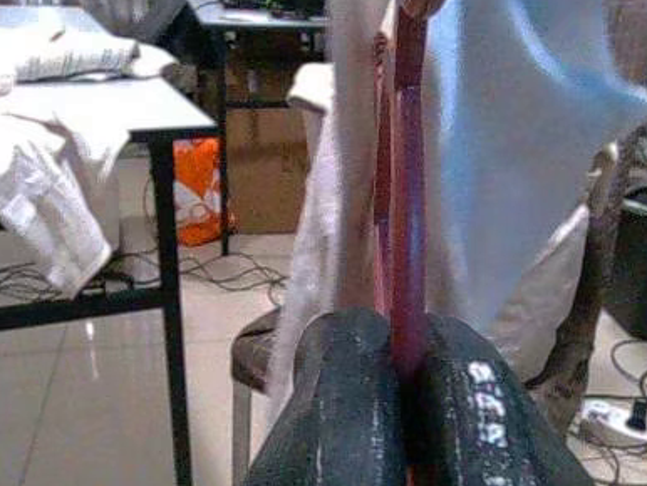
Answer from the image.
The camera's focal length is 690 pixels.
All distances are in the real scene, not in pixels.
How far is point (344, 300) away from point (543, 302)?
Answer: about 63.8 cm
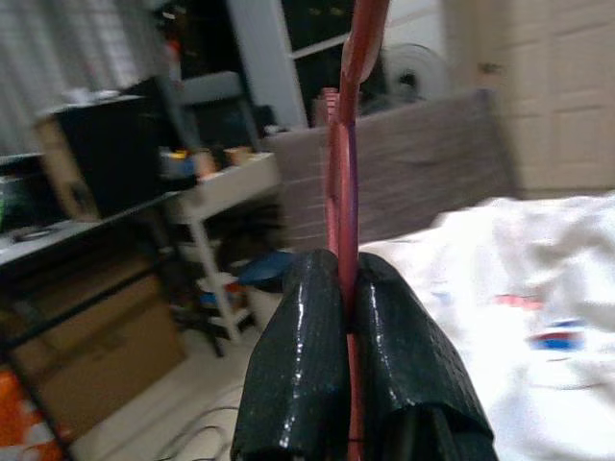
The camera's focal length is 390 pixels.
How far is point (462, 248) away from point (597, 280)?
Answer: about 14.8 cm
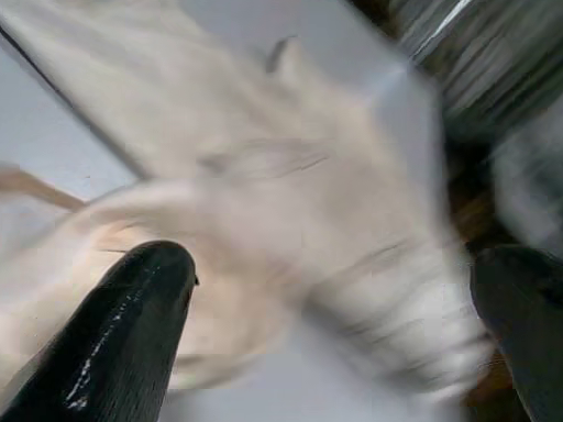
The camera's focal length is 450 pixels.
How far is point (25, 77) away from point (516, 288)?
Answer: about 31.5 cm
